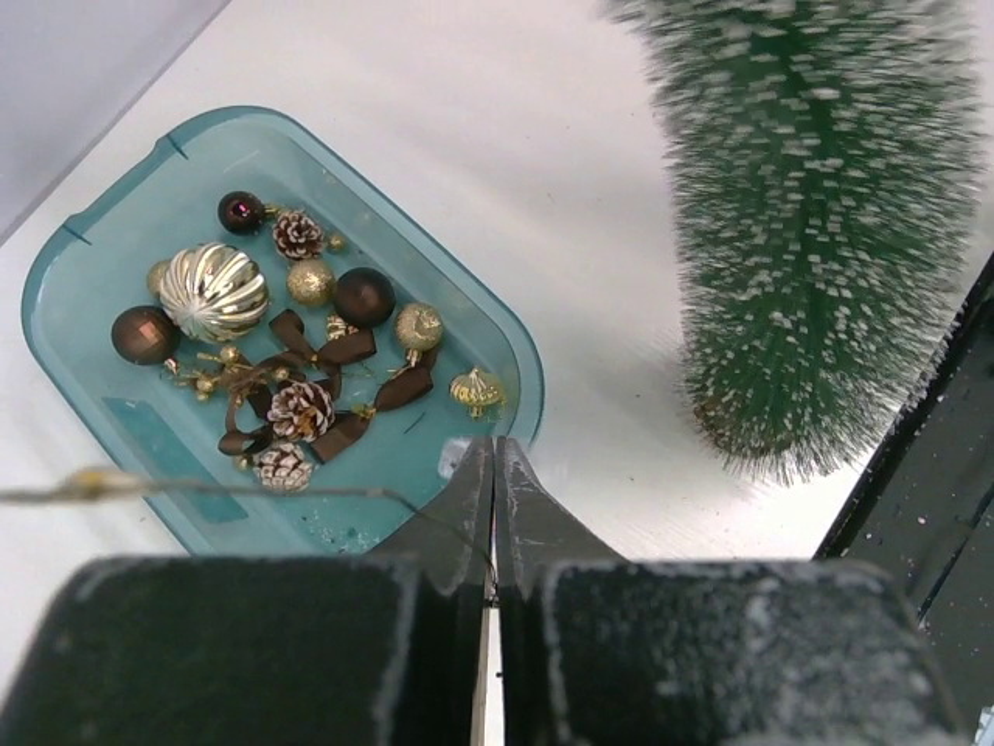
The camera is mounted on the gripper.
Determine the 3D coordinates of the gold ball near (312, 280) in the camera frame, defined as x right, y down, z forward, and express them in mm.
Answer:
[-147, -75, 470]
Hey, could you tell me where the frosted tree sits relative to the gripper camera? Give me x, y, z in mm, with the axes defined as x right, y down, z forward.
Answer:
[98, -77, 183]
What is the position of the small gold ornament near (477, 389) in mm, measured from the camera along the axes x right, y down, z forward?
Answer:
[-18, 8, 439]
